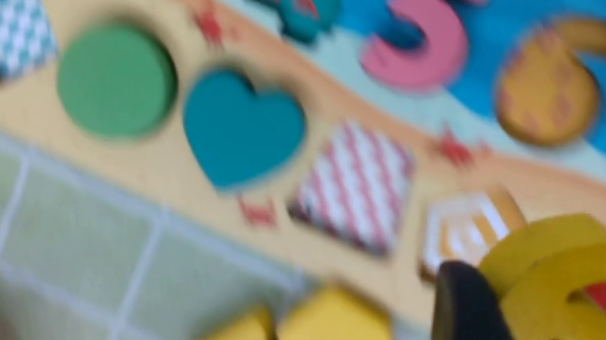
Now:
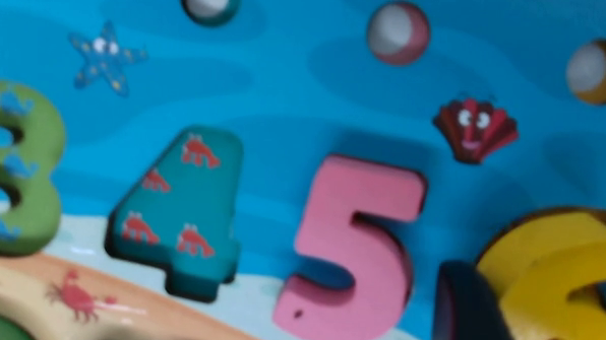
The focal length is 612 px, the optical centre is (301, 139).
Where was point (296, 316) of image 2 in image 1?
[380, 71]
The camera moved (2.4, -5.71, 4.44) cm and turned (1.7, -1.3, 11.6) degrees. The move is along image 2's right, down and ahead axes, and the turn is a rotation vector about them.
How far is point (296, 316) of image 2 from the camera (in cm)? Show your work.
Same point in image 1: (380, 71)
Lens distortion: small
Without the rotation = (380, 71) rotated by (-1.7, 1.3, -11.6) degrees = (380, 73)
Parallax in y = 73 - 316 = -243 px
Pixels from centre = 73 - 139 = -66 px
Depth = (focal length * move down - pixels from centre * move ahead) / parallax = (612 * (-5.71) - (-66) * 4.44) / (-243) = (-3494.52 - (-293.04)) / (-243) = -3201.48 / (-243) = 13.2 cm
